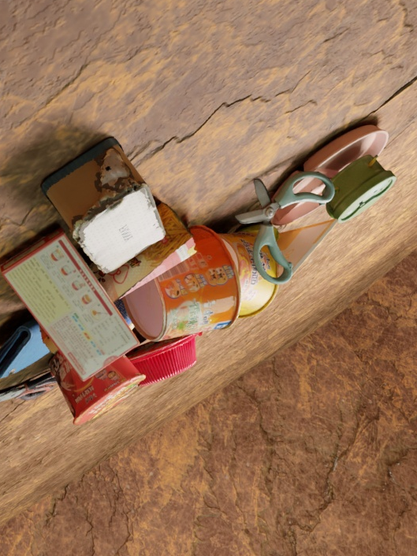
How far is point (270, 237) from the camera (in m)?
1.045
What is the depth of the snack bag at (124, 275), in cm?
85.8
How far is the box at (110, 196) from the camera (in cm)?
72.8
